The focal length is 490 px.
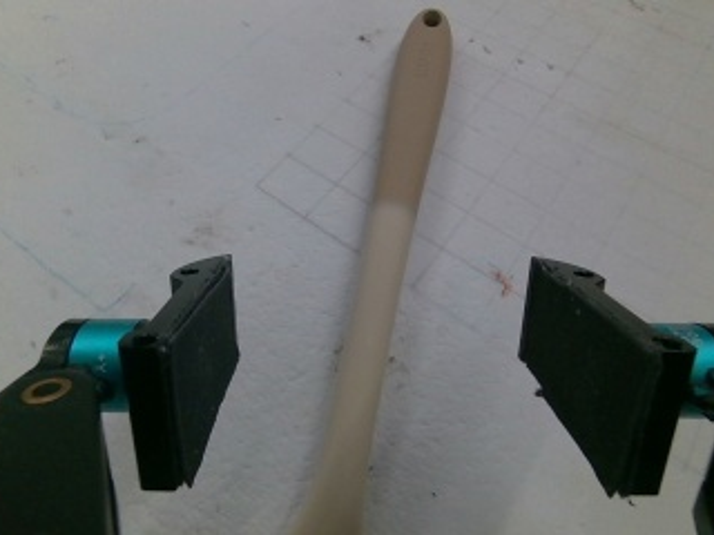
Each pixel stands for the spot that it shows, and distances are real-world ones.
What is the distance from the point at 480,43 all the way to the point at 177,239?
0.17 m

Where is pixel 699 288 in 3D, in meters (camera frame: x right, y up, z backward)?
(0.121, -0.008, -0.176)

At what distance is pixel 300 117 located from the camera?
204mm

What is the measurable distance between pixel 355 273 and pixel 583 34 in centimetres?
17.7

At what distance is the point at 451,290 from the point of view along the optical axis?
0.555ft

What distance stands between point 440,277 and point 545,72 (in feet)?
0.40

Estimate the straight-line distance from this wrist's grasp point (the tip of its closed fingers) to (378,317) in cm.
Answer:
4.9

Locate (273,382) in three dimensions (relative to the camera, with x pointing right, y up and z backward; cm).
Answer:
(-2.6, -3.6, -14.9)

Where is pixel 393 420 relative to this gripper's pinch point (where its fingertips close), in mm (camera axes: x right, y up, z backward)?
(7, -39, -33)

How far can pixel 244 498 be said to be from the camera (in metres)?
0.13

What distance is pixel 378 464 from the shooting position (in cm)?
14.1

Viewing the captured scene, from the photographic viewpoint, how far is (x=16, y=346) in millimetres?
148

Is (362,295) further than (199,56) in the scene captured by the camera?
No

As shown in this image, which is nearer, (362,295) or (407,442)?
(407,442)

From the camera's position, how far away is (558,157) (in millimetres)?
202

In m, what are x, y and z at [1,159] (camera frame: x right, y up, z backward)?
(-0.141, 0.043, -0.183)

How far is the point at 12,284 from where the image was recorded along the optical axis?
158 millimetres

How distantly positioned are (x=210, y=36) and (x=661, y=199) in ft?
0.68

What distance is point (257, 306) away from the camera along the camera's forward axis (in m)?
0.16

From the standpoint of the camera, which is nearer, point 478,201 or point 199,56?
point 478,201

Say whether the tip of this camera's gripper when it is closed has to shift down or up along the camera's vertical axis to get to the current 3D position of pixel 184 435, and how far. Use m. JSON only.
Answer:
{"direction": "down", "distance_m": 0.018}

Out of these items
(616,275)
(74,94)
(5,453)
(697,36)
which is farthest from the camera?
(697,36)

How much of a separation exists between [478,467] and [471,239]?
7.8cm

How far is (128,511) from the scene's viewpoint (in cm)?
12.7

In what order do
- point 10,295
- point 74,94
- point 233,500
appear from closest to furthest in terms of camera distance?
point 233,500
point 10,295
point 74,94

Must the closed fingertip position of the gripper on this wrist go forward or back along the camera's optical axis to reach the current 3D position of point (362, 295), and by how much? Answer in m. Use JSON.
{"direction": "forward", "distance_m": 0.052}

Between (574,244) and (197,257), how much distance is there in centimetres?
13.7
